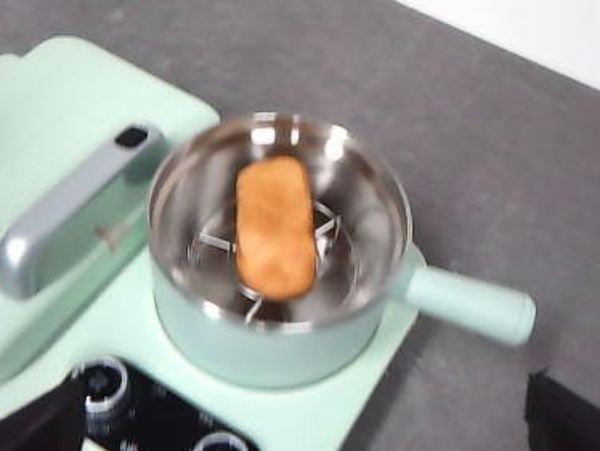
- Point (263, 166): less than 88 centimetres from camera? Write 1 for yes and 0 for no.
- 1
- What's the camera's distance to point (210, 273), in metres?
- That's 0.44 metres.
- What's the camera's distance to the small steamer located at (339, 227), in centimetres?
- I'd say 48 centimetres.
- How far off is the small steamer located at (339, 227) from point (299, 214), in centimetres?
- Straight line: 6 centimetres.
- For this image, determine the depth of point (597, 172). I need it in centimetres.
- It's about 66 centimetres away.
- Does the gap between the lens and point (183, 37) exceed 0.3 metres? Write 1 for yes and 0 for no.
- 1
